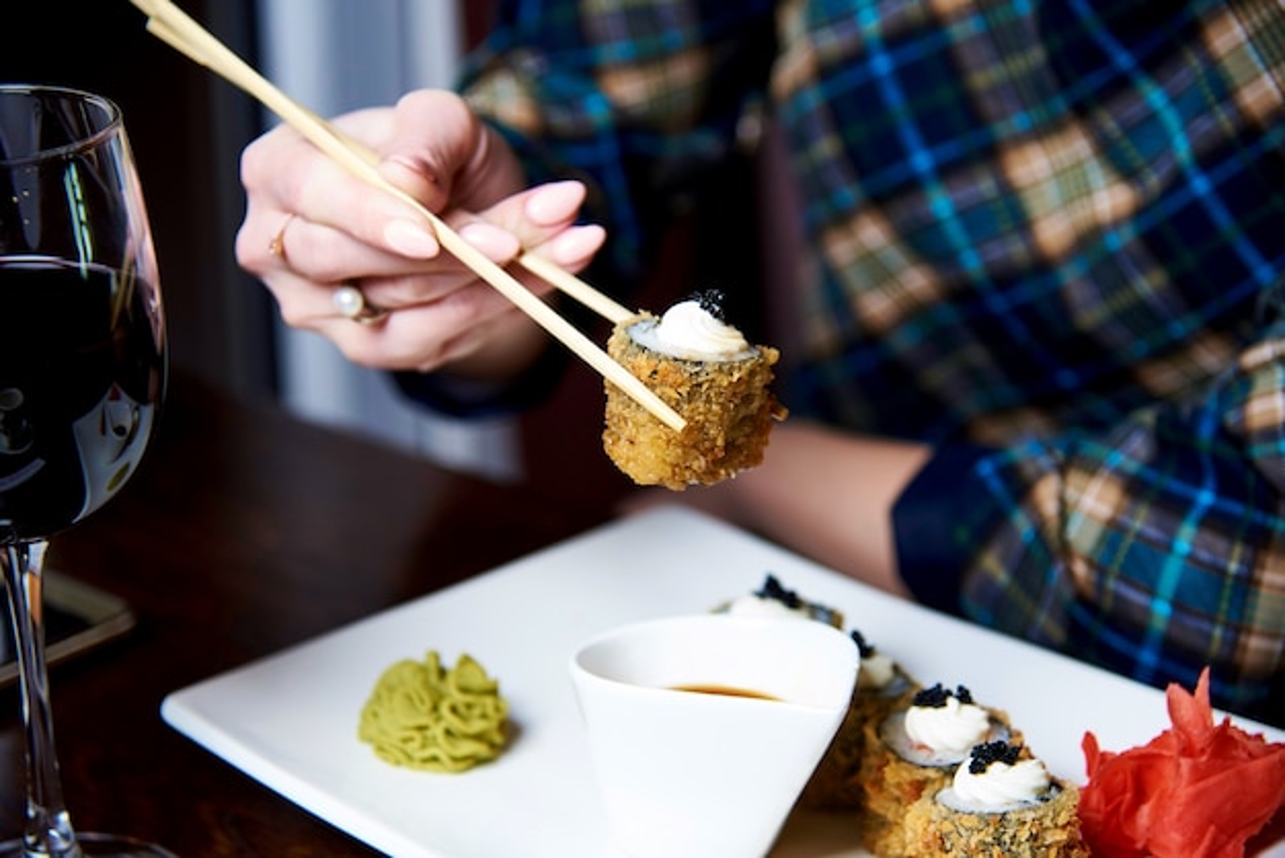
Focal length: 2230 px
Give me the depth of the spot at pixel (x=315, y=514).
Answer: roughly 71.5 centimeters
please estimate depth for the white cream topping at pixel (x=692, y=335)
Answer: roughly 51.7 centimeters
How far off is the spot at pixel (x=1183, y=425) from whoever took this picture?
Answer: roughly 67.5 centimeters
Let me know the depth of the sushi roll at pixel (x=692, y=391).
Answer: roughly 50.9 centimeters
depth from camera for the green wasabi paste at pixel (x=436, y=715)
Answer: roughly 57.3 centimeters
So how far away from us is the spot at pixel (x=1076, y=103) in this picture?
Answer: roughly 76.2 centimeters
